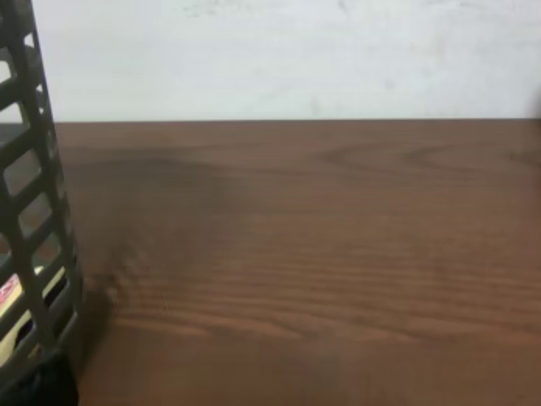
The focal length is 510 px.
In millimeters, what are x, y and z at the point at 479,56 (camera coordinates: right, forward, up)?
(234, 544, 164)

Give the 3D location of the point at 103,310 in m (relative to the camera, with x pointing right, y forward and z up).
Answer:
(-0.113, 0.356, -0.073)

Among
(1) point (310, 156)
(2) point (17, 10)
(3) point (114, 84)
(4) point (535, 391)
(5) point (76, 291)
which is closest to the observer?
(2) point (17, 10)

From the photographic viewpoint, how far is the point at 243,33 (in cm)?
57.5

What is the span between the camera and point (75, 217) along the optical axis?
18.32 inches

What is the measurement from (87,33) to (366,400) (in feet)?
1.71

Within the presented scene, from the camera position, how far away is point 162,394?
0.29 m

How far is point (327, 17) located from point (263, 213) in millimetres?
248

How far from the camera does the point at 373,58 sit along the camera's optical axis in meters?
0.56

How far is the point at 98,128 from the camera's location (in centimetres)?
64.1

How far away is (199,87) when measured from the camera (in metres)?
0.62

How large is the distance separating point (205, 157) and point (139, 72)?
159mm

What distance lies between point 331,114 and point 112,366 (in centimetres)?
39.8

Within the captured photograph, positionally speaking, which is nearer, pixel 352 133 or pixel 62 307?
pixel 62 307

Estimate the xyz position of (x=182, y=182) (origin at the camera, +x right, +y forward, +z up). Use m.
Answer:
(-0.084, 0.503, 0.020)

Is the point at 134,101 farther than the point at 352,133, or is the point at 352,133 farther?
the point at 134,101

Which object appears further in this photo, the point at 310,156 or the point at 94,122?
the point at 94,122

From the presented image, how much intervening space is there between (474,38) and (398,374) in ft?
1.32

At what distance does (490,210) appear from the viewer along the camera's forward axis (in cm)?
41.9

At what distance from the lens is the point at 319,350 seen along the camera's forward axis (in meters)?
0.31

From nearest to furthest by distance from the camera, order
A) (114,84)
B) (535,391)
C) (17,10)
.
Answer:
(17,10)
(535,391)
(114,84)

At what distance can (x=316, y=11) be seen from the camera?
549mm

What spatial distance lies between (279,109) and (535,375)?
42.5 centimetres
